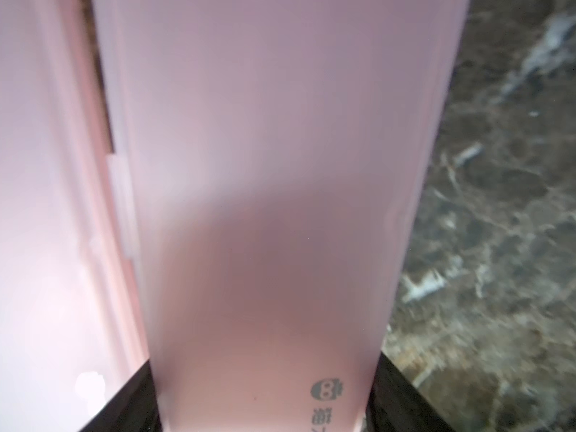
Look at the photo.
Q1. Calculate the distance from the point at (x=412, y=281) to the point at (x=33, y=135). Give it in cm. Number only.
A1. 16.0

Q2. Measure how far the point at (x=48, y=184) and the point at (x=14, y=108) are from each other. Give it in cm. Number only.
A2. 2.5

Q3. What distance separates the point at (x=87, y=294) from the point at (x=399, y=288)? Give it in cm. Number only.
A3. 13.9

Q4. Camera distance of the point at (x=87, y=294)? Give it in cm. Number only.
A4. 9.6

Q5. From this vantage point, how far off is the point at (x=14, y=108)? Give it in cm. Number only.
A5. 7.3

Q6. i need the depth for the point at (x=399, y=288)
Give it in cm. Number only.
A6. 11.7

